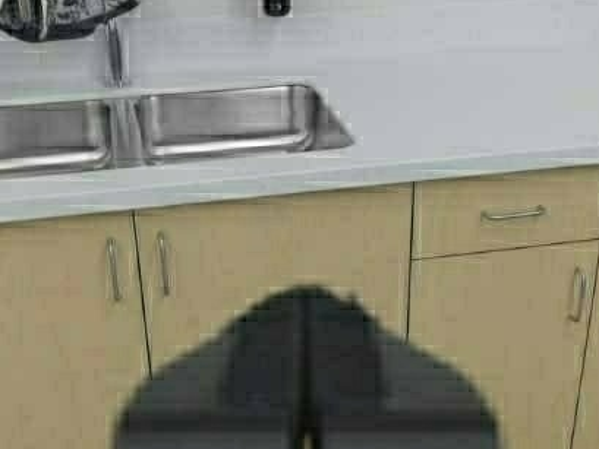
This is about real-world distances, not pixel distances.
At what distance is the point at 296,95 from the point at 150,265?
20.34 inches

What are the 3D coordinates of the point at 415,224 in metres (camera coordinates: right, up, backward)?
(0.180, 0.000, -1.516)

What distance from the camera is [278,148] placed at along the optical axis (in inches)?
71.90

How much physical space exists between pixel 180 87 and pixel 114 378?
1.888 ft

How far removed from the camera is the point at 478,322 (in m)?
1.618

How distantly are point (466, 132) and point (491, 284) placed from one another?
253mm

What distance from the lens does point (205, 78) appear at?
73.18 inches

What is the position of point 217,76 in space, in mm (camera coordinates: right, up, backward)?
(-155, 280, -1869)

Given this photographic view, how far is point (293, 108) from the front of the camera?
1.829m

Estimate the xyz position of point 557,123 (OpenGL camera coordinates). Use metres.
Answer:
(0.420, 0.165, -1.591)

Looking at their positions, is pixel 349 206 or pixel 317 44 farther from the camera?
pixel 317 44

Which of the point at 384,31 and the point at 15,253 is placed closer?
the point at 15,253

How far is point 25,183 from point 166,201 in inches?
8.00

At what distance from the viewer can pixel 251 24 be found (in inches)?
73.94

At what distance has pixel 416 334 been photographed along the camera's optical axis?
1.599 metres

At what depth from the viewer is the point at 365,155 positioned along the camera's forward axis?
1.474 meters

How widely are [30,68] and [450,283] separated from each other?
0.877m

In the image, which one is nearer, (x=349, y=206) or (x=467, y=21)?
(x=349, y=206)

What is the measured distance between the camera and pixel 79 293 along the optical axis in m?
1.459

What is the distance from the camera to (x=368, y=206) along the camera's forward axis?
58.53 inches
